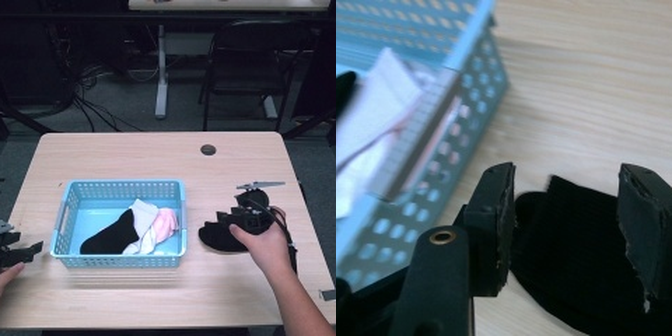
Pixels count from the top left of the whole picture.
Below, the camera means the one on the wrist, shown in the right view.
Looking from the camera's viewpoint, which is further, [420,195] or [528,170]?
[528,170]

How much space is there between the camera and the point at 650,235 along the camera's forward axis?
73 millimetres

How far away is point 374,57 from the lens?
327mm

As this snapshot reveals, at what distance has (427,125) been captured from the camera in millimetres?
167

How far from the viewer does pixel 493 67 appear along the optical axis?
0.232m

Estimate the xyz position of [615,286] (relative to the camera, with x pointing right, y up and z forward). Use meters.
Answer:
(0.069, -0.073, 0.180)

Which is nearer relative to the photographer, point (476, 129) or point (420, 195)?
point (420, 195)

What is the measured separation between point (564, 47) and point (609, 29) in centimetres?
4.2

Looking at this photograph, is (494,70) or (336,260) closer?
(336,260)

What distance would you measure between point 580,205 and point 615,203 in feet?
0.078

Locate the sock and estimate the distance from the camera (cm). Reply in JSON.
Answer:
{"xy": [571, 258], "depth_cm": 19.4}

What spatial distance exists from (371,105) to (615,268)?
227mm

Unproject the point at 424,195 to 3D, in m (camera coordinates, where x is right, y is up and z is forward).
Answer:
(-0.051, -0.018, 0.206)

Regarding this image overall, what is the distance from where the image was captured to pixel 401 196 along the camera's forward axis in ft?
0.615

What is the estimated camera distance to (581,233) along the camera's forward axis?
19.9 centimetres

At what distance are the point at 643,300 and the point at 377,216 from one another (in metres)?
0.160

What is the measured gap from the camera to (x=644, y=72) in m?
0.234

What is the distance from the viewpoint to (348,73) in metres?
0.274
